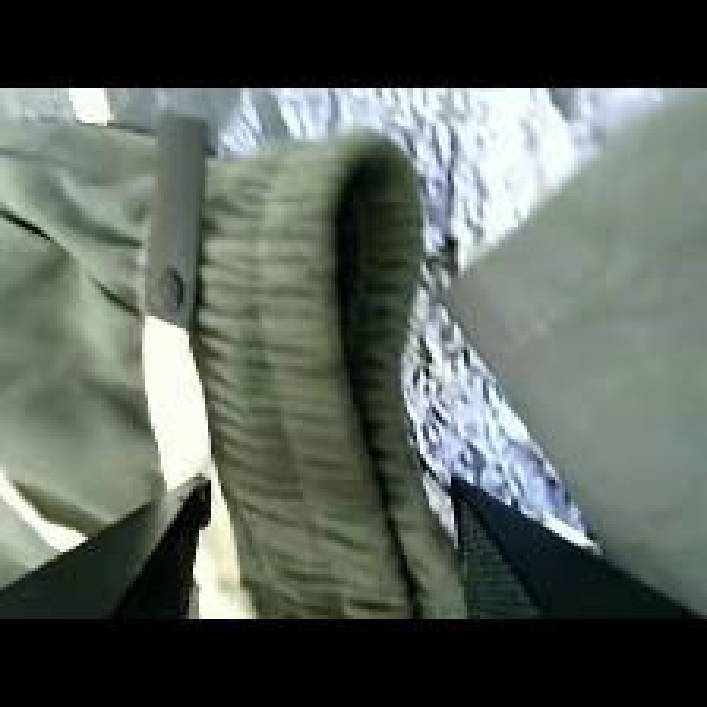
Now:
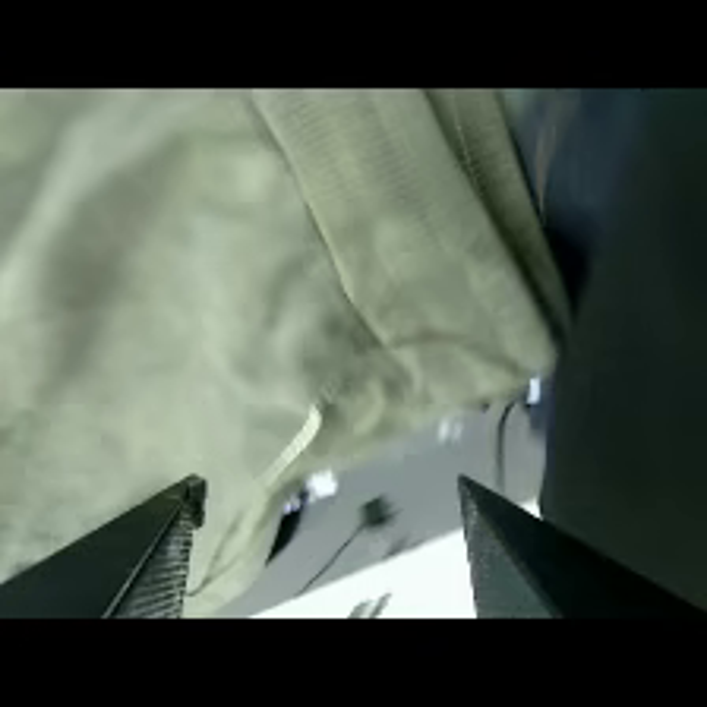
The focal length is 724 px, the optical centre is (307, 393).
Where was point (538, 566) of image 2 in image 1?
on the gripper
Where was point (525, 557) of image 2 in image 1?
on the gripper
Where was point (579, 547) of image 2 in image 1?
on the gripper
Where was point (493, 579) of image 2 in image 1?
on the gripper
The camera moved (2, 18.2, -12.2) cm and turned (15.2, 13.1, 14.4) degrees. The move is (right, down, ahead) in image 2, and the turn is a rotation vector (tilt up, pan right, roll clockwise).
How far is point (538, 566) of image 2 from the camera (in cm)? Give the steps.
Match in image 1: it moves with the camera, so can't triangulate
Depth by eye ≈ 12.2 cm
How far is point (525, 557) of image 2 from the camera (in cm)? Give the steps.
Match in image 1: it moves with the camera, so can't triangulate
Depth by eye ≈ 12.7 cm
